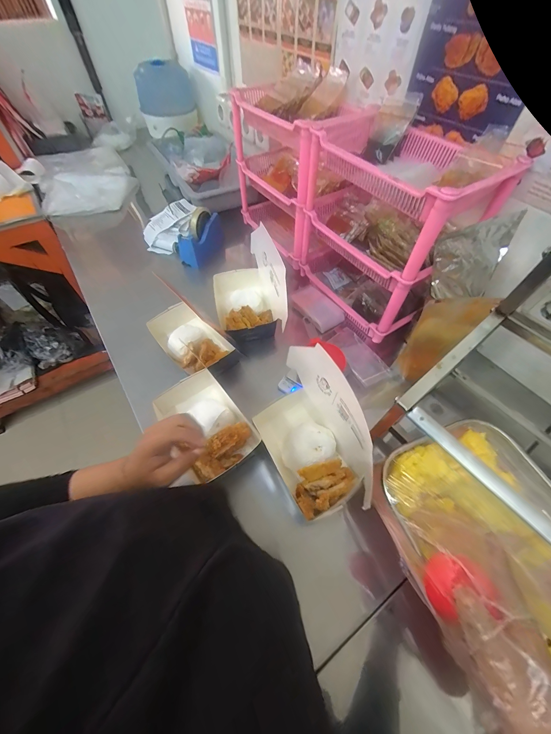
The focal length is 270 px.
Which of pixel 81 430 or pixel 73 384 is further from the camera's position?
pixel 81 430

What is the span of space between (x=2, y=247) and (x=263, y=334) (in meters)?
1.002

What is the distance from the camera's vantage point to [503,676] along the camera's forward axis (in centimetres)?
20.5

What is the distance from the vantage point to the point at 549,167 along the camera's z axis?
403 mm

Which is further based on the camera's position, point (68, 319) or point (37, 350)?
point (68, 319)

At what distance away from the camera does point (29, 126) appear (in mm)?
1104

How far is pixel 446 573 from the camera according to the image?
0.827 ft

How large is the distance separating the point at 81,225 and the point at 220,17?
0.806 metres

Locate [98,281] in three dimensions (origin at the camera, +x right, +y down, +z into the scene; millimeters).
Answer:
(-845, -410, 1298)

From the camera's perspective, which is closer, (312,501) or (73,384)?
(312,501)

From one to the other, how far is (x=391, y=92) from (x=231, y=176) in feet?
1.964

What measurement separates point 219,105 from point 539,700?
1.462 m

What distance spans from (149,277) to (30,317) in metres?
0.780

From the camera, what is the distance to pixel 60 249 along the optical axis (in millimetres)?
1011

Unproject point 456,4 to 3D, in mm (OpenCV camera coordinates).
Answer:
(271, -541, 407)

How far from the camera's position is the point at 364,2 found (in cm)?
50.5

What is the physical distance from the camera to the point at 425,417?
0.955ft

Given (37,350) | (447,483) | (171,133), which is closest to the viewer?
(447,483)

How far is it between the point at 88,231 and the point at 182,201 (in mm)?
424

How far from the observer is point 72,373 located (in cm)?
144.5

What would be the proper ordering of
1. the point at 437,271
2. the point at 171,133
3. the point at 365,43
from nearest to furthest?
1. the point at 437,271
2. the point at 365,43
3. the point at 171,133

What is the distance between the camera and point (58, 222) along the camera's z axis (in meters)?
0.974

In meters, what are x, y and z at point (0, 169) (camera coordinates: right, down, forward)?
(-0.961, -0.691, 0.949)
